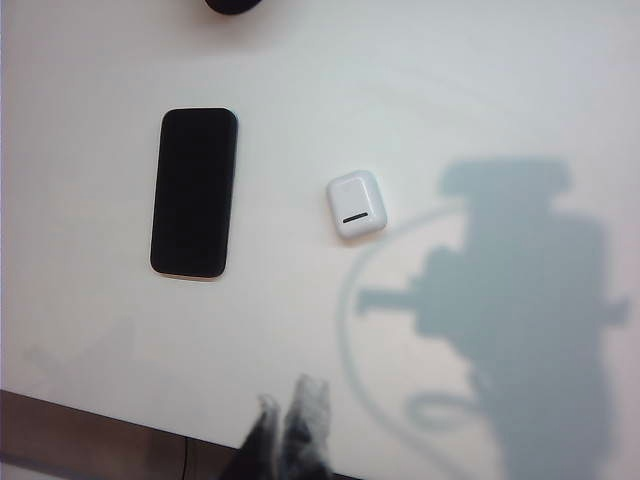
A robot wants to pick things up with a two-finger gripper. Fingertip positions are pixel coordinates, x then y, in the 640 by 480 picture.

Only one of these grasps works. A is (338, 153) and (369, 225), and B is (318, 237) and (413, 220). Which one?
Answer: B

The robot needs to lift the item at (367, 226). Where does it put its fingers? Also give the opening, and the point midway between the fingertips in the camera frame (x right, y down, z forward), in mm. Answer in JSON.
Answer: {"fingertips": [[324, 217], [394, 193]], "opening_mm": 65, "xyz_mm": [29, -28, 393]}

